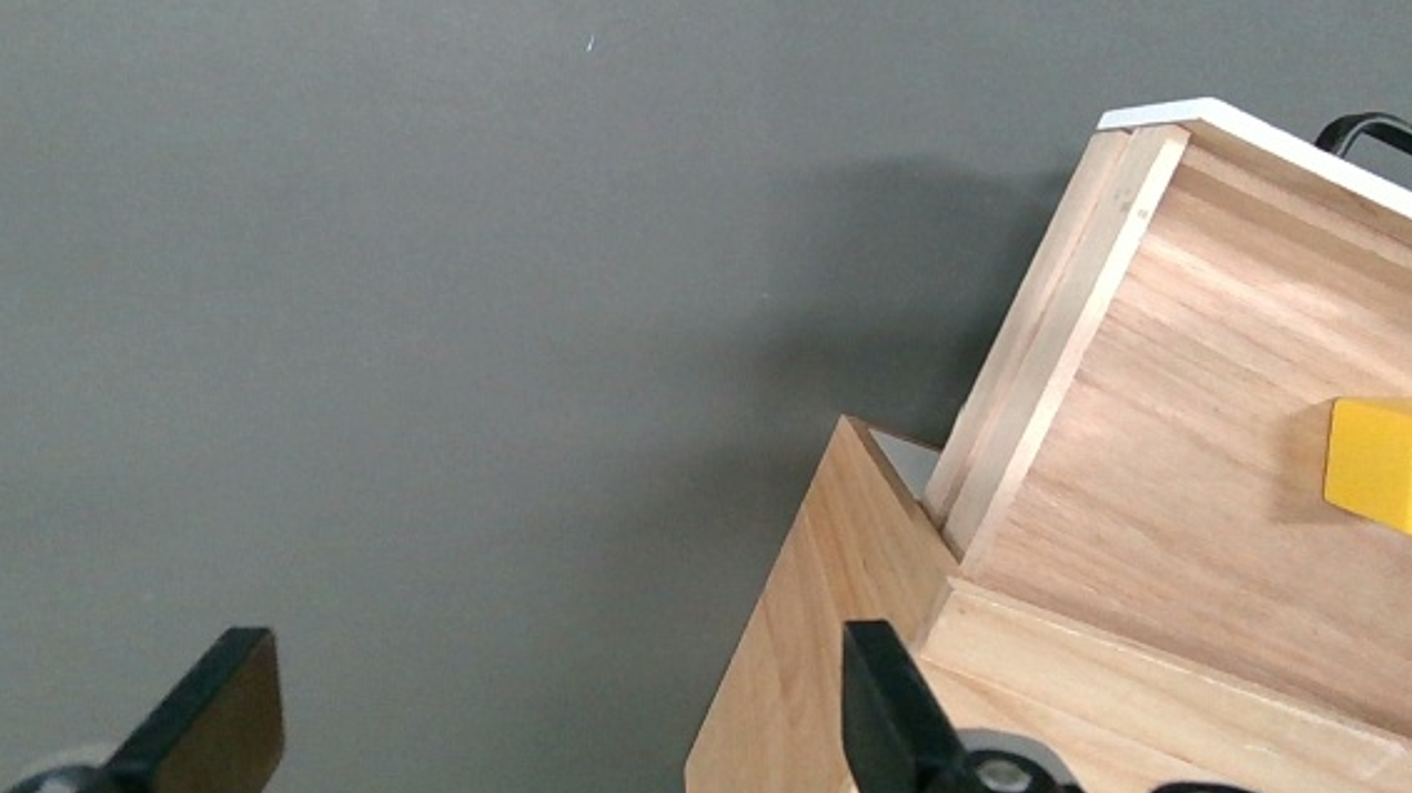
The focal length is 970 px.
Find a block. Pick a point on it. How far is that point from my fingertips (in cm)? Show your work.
Where the fingertips would meet: at (565, 687), depth ~ 16.4 cm
Block: at (1370, 480), depth ~ 41.8 cm
Forward = object depth - fingertip depth = 41.8 - 16.4 = 25.4 cm
Right of the fingertips ~ 33.5 cm
Down from the fingertips ~ 0.7 cm
Straight-line distance = sqrt(forward**2 + right**2 + down**2) = sqrt(25.4**2 + 33.5**2 + 0.7**2) = 42.0 cm
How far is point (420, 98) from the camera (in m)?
0.527
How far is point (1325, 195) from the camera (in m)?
0.369
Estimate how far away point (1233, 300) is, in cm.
42.5
